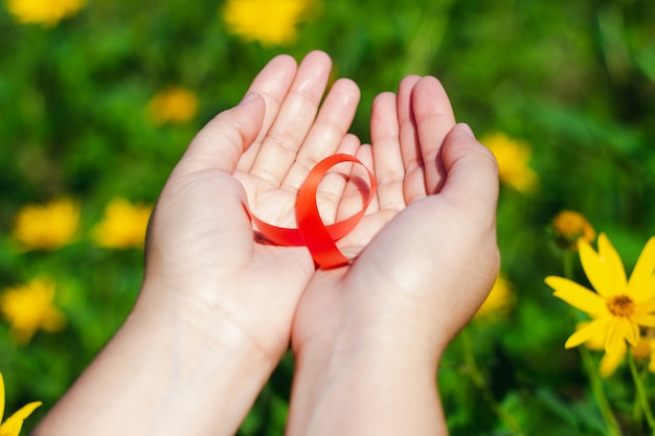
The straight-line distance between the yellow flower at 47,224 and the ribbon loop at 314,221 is 37.7 cm.
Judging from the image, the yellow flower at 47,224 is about 5.9 cm long.
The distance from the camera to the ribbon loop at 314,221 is 68.8 cm.
